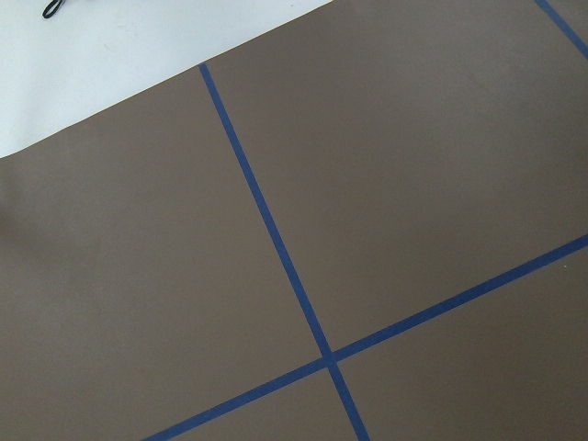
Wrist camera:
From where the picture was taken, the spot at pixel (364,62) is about 51 centimeters away.
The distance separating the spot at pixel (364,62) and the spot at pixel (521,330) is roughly 34 centimeters.
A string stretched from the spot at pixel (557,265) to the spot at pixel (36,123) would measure 64 centimeters.
